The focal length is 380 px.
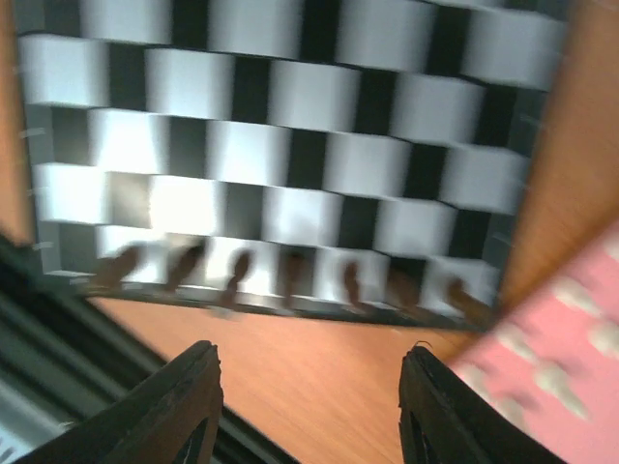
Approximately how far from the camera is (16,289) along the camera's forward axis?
0.837 ft

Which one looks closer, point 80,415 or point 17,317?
point 17,317

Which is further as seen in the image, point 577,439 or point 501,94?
point 577,439

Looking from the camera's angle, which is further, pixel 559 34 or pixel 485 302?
pixel 485 302

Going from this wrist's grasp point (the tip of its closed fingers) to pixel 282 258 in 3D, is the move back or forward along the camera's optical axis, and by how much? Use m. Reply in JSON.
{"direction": "forward", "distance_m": 0.120}

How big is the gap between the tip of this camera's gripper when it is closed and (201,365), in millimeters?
29

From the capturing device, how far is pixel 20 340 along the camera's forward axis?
25.5cm

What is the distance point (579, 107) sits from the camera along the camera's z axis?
205 mm

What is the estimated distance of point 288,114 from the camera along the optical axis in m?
0.193

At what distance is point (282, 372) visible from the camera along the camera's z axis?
25.5 cm

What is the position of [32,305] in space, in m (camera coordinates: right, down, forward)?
(-0.189, 0.051, 0.255)

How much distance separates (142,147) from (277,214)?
0.259 feet

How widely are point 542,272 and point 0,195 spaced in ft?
1.090

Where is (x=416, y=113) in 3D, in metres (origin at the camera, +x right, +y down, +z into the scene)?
(0.054, -0.060, 0.192)

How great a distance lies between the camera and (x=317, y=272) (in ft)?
0.712

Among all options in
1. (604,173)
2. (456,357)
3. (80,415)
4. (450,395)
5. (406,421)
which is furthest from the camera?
(80,415)

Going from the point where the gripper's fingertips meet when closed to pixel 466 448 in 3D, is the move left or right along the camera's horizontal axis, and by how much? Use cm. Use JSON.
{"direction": "right", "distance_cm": 2.3}

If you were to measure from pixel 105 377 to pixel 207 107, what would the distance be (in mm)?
200

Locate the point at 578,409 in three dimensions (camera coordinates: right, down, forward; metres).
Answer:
(0.178, 0.118, 0.248)

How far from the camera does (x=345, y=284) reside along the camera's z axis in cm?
21.3

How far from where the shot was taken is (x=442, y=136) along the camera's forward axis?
19.6cm

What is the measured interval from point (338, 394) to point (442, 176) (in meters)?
0.161

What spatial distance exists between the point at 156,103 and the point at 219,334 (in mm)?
145

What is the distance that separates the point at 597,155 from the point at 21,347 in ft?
1.254

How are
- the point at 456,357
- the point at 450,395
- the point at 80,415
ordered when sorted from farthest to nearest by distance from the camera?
the point at 80,415 > the point at 456,357 > the point at 450,395

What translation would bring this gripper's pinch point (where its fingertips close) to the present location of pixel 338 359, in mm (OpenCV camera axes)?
(17, 51, 156)

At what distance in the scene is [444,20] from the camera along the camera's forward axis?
180mm
